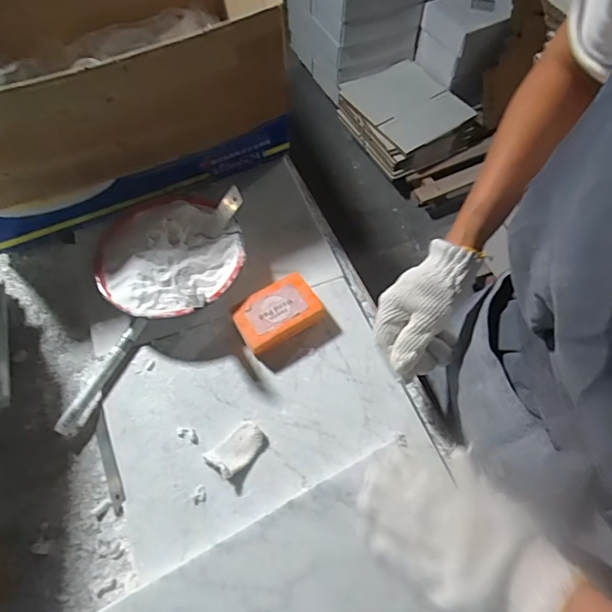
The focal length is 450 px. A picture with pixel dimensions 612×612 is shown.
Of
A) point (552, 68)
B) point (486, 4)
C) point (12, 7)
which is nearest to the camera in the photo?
point (552, 68)

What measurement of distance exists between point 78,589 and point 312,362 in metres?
0.302

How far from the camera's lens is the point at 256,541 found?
0.393 m

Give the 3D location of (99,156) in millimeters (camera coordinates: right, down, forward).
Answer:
(-236, -171, 509)

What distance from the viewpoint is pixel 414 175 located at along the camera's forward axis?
5.082ft

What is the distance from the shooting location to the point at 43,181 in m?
0.510

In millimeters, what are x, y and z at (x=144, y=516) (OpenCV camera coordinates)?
(-151, 198, 418)

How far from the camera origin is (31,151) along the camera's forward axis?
1.558 feet

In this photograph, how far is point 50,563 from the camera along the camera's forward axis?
0.414m

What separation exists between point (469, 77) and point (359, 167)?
0.504 meters

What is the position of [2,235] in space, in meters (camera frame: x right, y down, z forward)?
(-0.375, -0.087, 0.551)

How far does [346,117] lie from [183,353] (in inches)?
54.38

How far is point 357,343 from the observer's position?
0.503 metres

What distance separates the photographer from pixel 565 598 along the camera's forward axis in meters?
0.326

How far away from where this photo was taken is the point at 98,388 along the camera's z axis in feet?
1.558

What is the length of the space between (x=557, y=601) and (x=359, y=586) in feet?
0.491

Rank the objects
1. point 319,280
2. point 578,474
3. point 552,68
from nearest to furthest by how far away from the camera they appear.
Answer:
point 578,474, point 552,68, point 319,280

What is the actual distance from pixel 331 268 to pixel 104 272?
0.267m

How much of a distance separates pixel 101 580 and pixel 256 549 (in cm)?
14.8

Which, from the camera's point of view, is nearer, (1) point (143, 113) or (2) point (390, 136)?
(1) point (143, 113)

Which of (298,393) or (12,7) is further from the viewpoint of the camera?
(12,7)

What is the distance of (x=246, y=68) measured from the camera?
504 mm

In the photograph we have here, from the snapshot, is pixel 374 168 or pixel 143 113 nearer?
pixel 143 113
